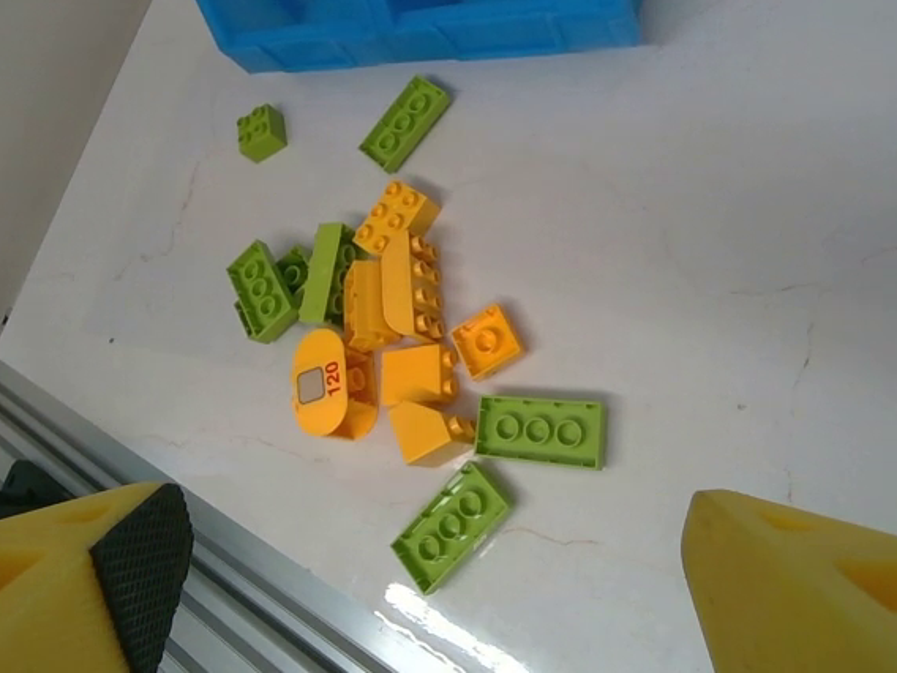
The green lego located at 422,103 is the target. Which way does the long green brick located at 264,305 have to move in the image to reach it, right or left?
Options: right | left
right

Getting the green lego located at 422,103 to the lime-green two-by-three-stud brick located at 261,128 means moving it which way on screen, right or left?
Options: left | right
left

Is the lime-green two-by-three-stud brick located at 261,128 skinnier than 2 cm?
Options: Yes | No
No

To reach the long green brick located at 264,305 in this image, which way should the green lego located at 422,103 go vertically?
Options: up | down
down

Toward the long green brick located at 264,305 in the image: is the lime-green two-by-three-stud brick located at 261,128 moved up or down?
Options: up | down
down

